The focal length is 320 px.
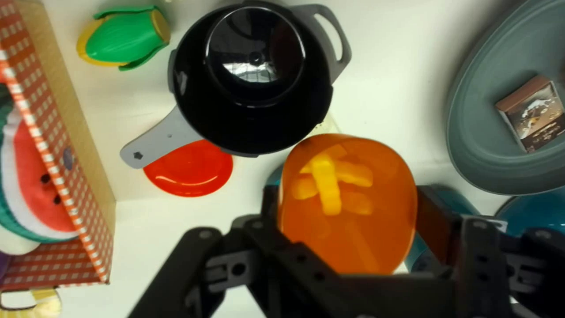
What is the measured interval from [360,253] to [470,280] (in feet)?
0.317

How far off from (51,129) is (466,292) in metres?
0.284

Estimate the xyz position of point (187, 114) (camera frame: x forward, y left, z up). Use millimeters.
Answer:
(242, 72, 33)

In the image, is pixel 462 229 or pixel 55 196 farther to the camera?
pixel 55 196

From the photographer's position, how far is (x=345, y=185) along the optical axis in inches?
7.31

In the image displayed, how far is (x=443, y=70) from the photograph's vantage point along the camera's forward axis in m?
0.328

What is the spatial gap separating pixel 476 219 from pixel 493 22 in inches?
10.55

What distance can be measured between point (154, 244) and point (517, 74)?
1.537 feet

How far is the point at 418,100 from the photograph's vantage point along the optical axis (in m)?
0.345

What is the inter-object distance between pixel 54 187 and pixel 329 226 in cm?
23.0

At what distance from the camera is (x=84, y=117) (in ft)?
1.060

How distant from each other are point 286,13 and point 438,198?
5.79 inches

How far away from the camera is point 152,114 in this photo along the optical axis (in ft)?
1.074

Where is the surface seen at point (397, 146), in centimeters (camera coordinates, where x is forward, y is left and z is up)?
(37.6, -13.2, 1.5)

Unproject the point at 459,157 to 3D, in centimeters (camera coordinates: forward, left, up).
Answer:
(36.5, -19.7, 0.2)

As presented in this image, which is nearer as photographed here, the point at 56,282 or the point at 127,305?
the point at 56,282

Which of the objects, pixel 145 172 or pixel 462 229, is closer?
pixel 462 229

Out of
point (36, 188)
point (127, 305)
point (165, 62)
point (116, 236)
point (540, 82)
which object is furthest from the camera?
point (127, 305)

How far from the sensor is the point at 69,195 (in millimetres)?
261

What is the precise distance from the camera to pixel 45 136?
9.22 inches

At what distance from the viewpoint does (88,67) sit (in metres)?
0.297

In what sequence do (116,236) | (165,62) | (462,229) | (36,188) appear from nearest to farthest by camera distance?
(462,229) < (36,188) < (165,62) < (116,236)

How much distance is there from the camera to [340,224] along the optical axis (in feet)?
0.611
